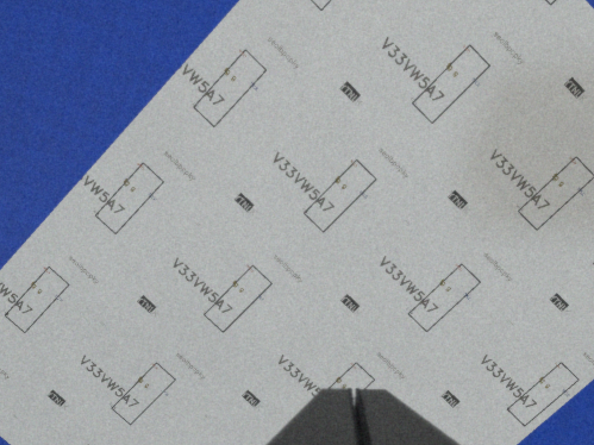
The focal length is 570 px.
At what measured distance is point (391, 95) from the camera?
22.2 centimetres

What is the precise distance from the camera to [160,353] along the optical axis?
0.24m

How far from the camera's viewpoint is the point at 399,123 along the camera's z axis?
0.22 metres

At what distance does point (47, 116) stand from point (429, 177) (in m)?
0.15

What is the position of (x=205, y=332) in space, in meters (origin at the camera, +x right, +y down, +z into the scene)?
(-0.039, 0.047, 0.242)

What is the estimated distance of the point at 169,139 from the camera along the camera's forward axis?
22.9 cm

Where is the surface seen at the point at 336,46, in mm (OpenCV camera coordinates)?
(15, -67, 220)

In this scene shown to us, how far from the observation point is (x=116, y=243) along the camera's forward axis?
237mm

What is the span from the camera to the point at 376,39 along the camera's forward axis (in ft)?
0.72

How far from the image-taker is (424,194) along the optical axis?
0.23m

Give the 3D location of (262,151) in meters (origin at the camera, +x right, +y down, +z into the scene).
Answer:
(-0.014, -0.028, 0.228)

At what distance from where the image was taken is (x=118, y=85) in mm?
226

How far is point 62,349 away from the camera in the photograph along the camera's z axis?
9.68 inches
